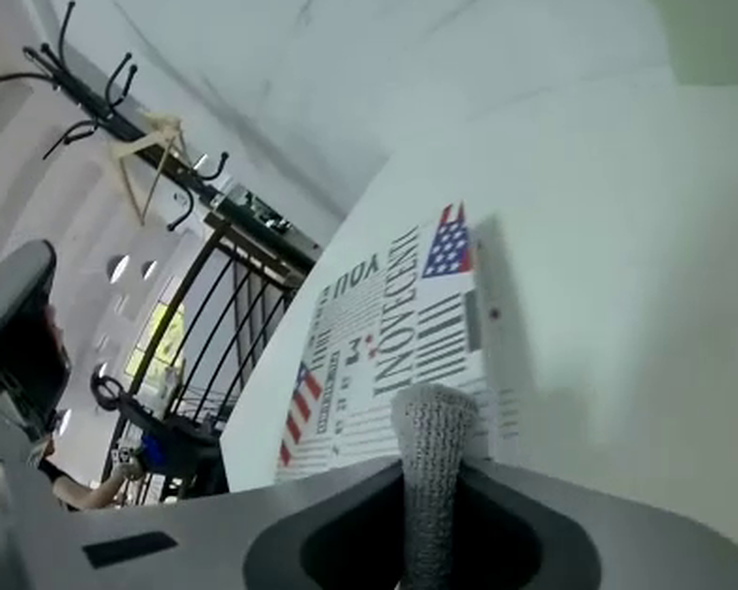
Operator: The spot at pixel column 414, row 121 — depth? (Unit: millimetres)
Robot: 435 millimetres
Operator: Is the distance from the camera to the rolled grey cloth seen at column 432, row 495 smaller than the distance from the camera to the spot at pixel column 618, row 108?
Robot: Yes
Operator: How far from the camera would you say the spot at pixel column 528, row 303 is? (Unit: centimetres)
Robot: 14.6 centimetres
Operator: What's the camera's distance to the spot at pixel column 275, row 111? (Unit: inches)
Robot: 24.6 inches
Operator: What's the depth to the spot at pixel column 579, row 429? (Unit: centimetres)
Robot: 9.1 centimetres
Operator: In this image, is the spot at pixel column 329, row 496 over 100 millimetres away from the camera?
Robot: No
